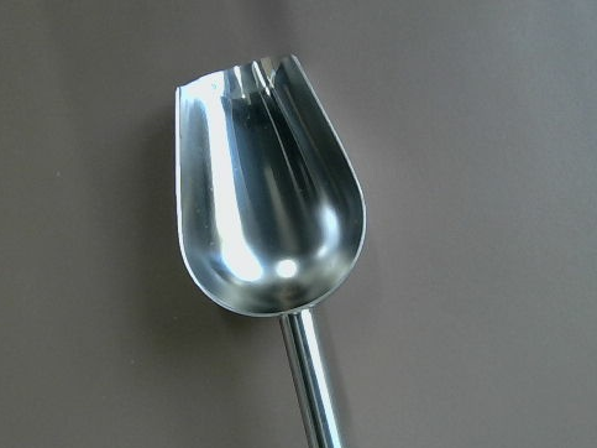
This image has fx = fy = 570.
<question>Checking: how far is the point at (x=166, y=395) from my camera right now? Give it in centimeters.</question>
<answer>~33.6 centimeters</answer>
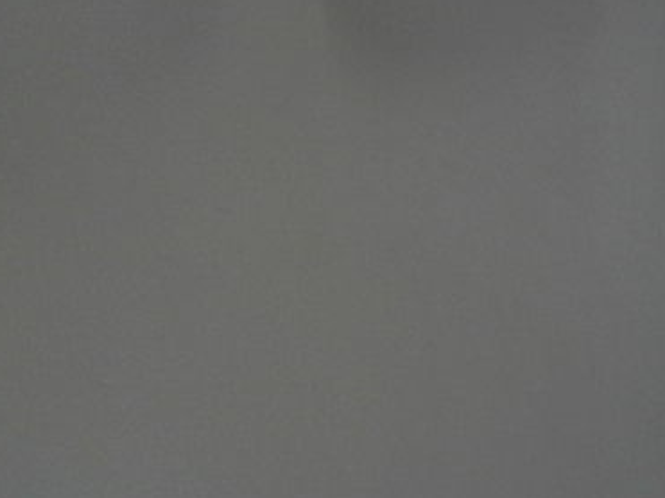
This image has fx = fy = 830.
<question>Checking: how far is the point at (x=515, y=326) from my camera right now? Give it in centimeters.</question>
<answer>~37.0 centimeters</answer>
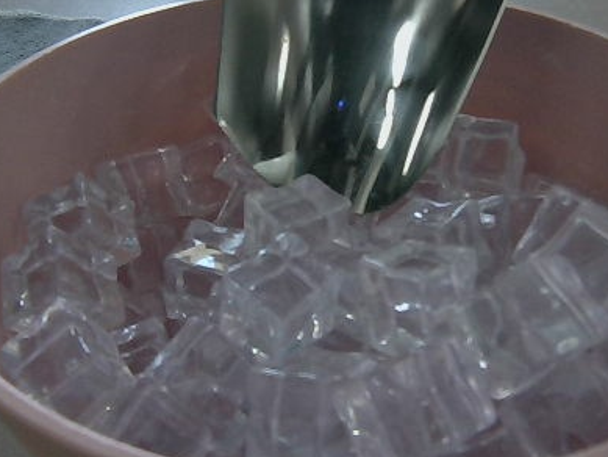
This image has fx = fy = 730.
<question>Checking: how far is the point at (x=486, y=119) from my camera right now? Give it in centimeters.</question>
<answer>~24.4 centimeters</answer>
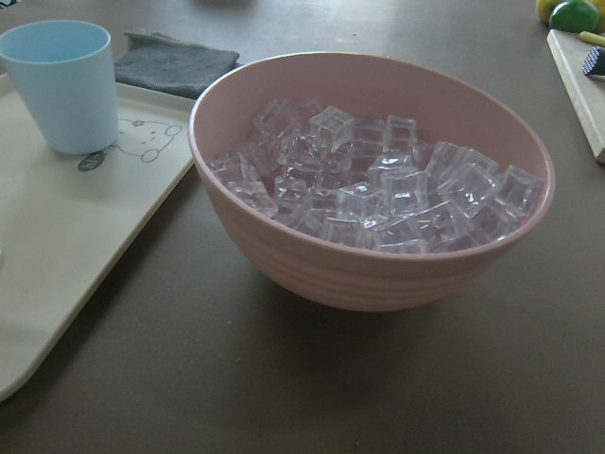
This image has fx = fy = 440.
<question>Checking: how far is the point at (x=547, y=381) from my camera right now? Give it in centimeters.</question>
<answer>~23.9 centimeters</answer>
